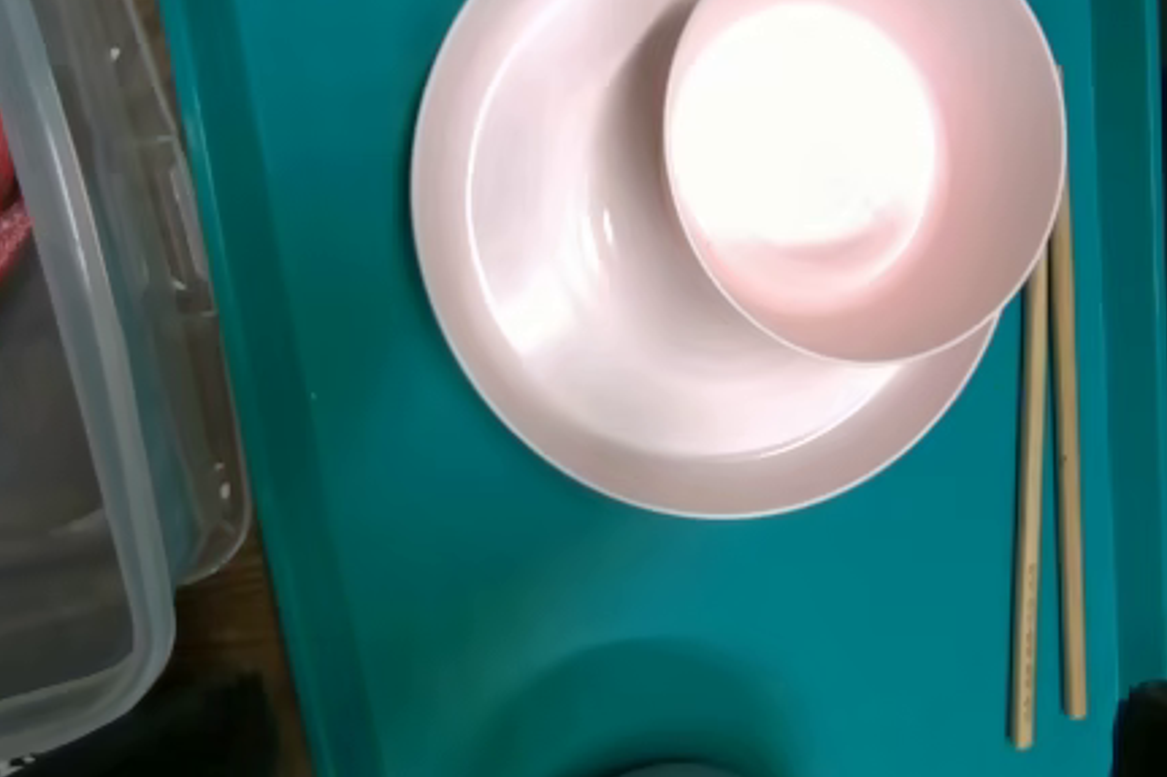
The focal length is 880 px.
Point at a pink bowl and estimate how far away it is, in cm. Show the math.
Position in the image: (867, 87)
Opposite edges: (667, 138), (1065, 138)
Apparent size = 1065 - 667 = 398 px
Actual size: about 11.4 cm
Distance = focal length * actual size / apparent size = 880 * 11.4 / 398 = 25.2 cm
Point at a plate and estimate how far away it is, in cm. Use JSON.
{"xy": [716, 426], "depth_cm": 27.8}
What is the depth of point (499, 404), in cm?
24.8
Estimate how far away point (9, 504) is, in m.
0.232
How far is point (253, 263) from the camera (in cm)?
23.6
